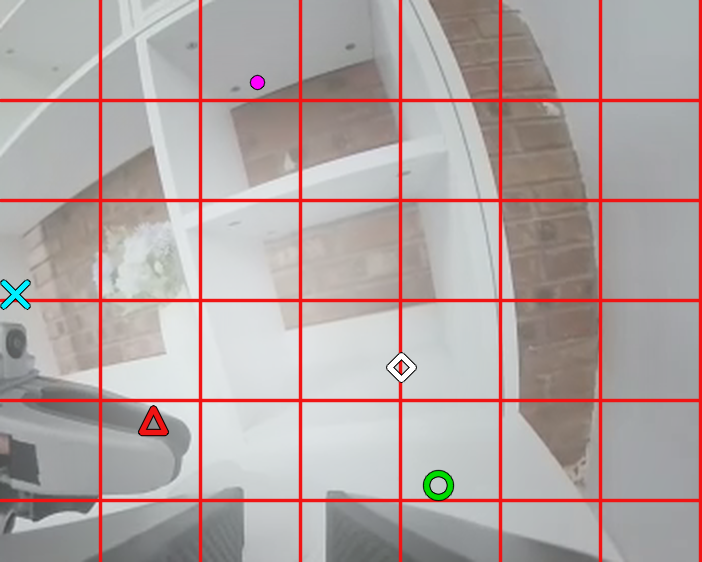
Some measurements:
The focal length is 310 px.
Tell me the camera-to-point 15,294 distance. 0.519 m
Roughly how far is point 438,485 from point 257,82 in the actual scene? 0.573 m
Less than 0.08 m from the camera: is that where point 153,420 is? No
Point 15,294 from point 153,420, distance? 0.833 m
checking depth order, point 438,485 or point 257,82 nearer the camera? Point 438,485
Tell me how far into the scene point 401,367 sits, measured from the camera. 0.427 m
